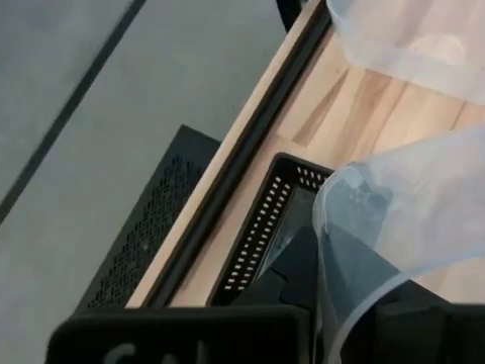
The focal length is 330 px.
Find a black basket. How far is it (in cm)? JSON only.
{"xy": [295, 175], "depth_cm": 31.6}
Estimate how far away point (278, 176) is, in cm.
30.6
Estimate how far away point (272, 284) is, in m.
0.067
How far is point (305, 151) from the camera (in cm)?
35.7
